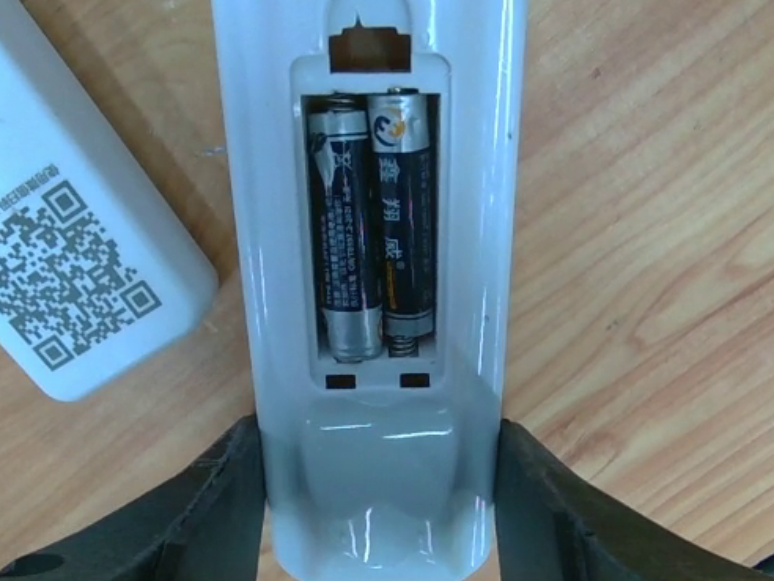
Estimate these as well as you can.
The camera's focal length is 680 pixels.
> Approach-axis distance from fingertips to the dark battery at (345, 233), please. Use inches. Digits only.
0.3
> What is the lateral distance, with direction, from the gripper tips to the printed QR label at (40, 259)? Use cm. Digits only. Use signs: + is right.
-5.7
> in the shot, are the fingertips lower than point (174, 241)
yes
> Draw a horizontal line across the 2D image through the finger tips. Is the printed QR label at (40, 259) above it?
yes
